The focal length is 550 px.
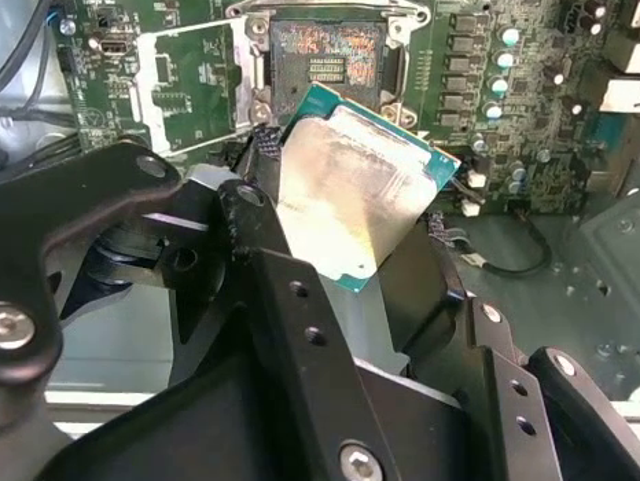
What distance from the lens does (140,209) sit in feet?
0.313

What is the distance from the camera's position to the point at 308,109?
134 millimetres

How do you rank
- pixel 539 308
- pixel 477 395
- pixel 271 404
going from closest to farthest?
pixel 271 404 < pixel 477 395 < pixel 539 308

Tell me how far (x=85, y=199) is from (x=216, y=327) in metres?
0.030

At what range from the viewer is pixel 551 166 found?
1.066 ft

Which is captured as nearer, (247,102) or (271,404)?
(271,404)

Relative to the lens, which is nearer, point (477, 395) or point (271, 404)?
point (271, 404)

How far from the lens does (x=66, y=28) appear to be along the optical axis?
0.273 metres

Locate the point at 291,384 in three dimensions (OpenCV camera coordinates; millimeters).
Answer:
(-4, 18, 69)

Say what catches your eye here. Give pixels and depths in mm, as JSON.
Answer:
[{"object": "cpu", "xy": [370, 187], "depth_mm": 143}]

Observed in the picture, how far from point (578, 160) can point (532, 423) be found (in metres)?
0.265

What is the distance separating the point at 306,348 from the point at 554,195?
302 millimetres

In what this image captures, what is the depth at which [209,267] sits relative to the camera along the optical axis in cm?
10.9

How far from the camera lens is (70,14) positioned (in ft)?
0.891

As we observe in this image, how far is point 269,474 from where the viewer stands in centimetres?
6.4

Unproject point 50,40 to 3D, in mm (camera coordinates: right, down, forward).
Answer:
(-148, -109, 290)

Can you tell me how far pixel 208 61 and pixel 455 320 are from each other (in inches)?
8.68

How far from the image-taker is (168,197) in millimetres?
101
